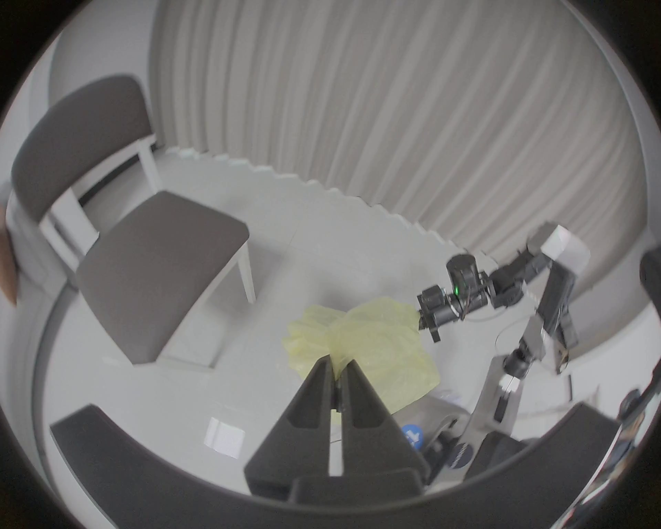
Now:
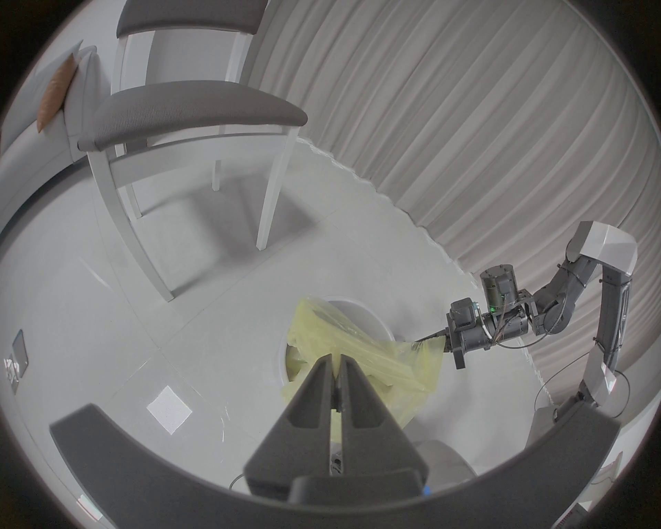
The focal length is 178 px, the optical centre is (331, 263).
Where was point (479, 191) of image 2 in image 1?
[418, 159]
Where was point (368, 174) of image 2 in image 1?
[311, 174]
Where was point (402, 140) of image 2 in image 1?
[332, 134]
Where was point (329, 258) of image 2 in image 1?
[306, 281]
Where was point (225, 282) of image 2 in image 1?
[242, 340]
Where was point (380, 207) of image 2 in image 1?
[332, 204]
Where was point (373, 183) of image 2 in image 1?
[319, 181]
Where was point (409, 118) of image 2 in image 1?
[332, 110]
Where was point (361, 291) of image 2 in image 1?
[339, 297]
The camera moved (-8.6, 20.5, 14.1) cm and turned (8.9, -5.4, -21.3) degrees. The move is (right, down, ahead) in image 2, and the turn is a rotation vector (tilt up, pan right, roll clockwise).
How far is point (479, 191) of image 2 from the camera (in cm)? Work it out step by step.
In image 1: (418, 159)
Lens distortion: too large to triangulate
Depth ≈ 91.1 cm
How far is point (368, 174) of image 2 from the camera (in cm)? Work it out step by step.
In image 1: (311, 174)
Lens distortion: too large to triangulate
Depth ≈ 128.6 cm
